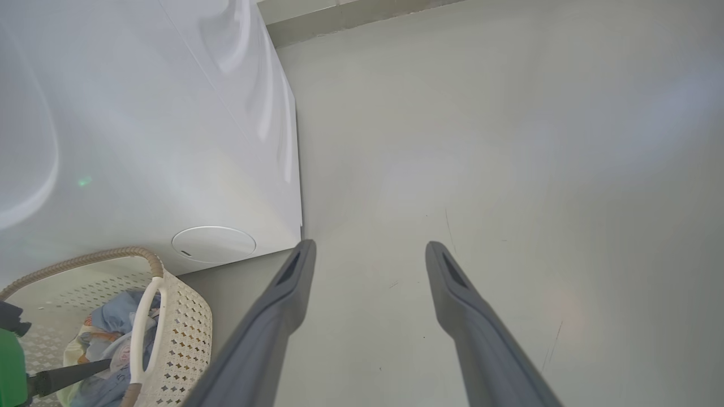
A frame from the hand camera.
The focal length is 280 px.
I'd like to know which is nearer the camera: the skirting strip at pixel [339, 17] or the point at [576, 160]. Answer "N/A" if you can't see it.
The point at [576, 160]
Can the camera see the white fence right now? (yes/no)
No
